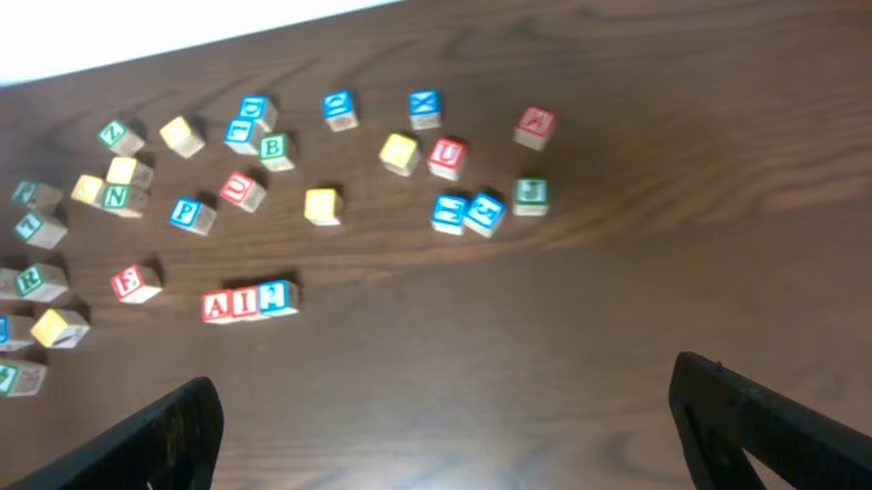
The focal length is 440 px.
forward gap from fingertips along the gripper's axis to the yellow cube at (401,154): 0.392 meters
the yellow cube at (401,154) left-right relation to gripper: left
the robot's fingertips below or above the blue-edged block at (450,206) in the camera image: below
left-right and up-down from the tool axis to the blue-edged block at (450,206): right 0.016 meters, down 0.080 meters
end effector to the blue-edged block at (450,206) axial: 0.349 meters
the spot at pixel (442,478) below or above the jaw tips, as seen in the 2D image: below
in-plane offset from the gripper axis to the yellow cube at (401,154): left 0.035 meters, down 0.038 meters
